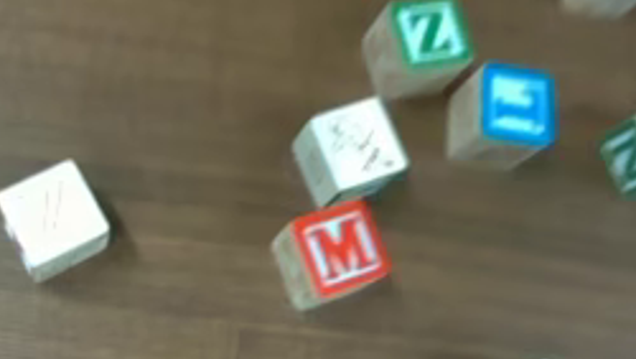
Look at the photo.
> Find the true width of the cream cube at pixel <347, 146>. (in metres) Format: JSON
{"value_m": 0.039}
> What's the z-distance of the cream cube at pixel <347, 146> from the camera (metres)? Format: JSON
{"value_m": 0.310}
